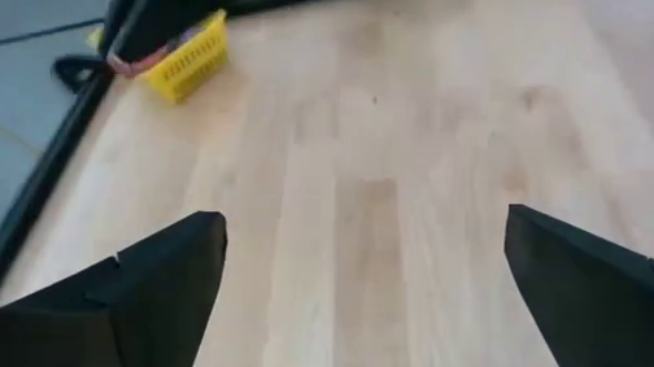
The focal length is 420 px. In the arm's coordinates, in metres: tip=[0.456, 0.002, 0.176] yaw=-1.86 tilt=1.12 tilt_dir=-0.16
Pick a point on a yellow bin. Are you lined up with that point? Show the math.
Yellow bin: at (187, 68)
Spot straight below the gripper: below the picture
Offset right in the picture ≈ -0.201 m
Offset up in the picture ≈ 0.311 m
Picture right, in the arm's axes = (cos(yaw), sin(yaw)) = (cos(-1.86), sin(-1.86)) = (-0.285, -0.958)
Picture up, in the arm's axes = (-sin(yaw), cos(yaw)) = (0.958, -0.285)
Move = offset right × picture right + offset up × picture up = -0.201 × (-0.285, -0.958) + 0.311 × (0.958, -0.285) = (0.355, 0.104) m
Target = tip + move = (0.456, 0.002) + (0.355, 0.104) = (0.811, 0.106) m
Distance to move = √(0.355² + 0.104²) = 0.370 m
Lined up (within 0.02 m)? 0.370 ≥ 0.02, so no
